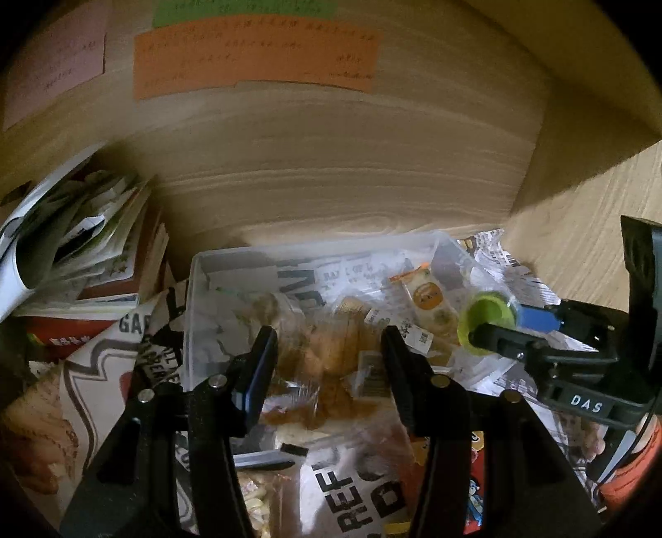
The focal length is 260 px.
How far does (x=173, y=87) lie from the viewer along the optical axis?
0.430 feet

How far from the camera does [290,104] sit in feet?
0.58

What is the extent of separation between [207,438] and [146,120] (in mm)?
219

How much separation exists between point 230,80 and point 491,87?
0.946 ft

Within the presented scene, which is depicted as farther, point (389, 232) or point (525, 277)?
point (525, 277)

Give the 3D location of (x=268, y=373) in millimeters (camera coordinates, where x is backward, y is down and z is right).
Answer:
(-94, 43, -25)

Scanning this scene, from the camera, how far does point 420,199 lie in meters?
0.29

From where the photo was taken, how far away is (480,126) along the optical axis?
242mm

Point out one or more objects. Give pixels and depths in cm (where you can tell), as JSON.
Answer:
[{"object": "wooden back wall", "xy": [331, 166], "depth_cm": 23.1}, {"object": "orange-labelled pack", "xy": [426, 294], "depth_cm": 24.9}, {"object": "clear plastic bin", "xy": [195, 290]}]

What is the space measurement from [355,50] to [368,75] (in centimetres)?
2.7

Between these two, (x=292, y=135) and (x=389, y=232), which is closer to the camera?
(x=292, y=135)

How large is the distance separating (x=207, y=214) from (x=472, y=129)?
1.030 ft

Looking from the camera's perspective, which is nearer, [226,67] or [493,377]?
[226,67]

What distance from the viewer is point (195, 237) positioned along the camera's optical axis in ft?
0.75

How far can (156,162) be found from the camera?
0.17 metres

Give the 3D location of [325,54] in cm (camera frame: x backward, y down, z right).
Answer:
(-15.4, -17.4, -0.5)

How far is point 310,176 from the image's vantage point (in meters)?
0.23

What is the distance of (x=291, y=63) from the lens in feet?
0.50
